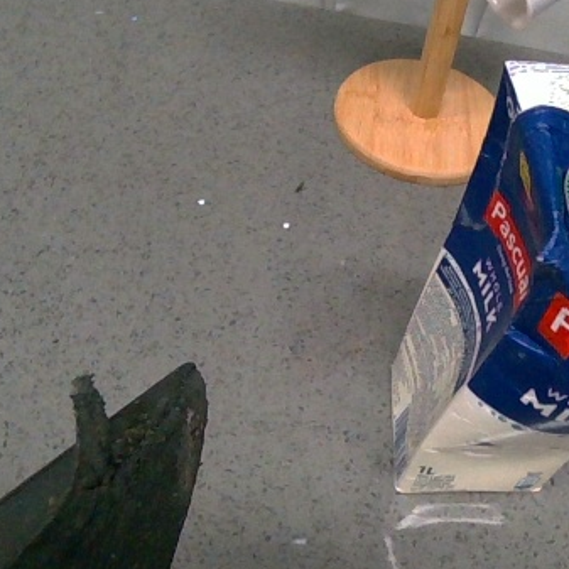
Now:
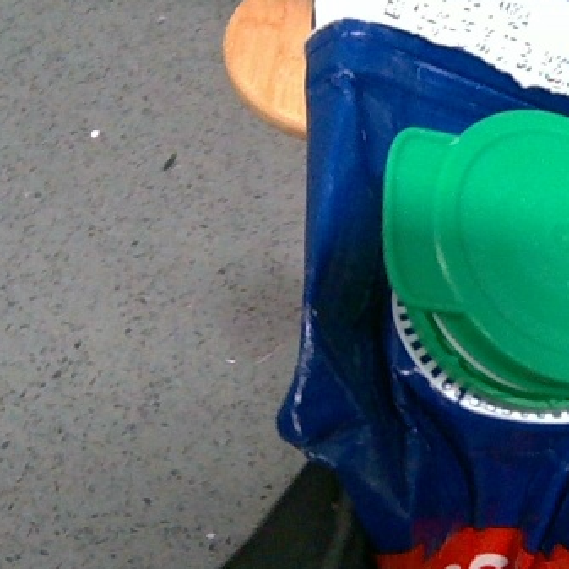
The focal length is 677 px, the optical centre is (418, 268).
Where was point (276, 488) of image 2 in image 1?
[388, 407]
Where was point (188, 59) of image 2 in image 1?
[306, 118]
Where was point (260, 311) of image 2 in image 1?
[370, 291]
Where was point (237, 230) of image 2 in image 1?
[350, 236]
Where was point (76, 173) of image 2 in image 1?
[234, 190]
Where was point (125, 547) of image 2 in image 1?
[289, 434]
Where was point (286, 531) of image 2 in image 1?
on the gripper
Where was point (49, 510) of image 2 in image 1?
[236, 407]
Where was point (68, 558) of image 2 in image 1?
[251, 437]
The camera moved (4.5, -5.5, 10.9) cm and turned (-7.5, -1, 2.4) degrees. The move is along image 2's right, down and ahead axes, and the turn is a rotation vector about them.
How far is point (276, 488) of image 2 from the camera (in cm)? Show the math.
In image 1: (388, 407)
Lens distortion: small
Without the rotation = (388, 407) rotated by (7.5, 1, -2.4) degrees = (404, 317)
Parallax in y = 317 − 488 = -171 px
Pixels from centre = 317 − 268 = 49 px
Depth = (focal length × move down − pixels from centre × move ahead) ÷ parallax = (677 × (-5.5) − 49 × 10.9) ÷ (-171) = (-3723.5 − 534.1) ÷ (-171) = -4257.6 ÷ (-171) = 24.9 cm
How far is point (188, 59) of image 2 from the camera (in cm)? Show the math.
In image 1: (306, 118)
Lens distortion: small
Without the rotation = (306, 118) rotated by (7.5, 1, -2.4) degrees = (306, 27)
Parallax in x = 306 − 188 = 118 px
Pixels from centre = 306 − 418 = -112 px
Depth = (focal length × move right − pixels from centre × move ahead) ÷ parallax = (677 × 4.5 − (-112) × 10.9) ÷ 118 = (3046.5 − (-1220.8)) ÷ 118 = 4267.3 ÷ 118 = 36.2 cm
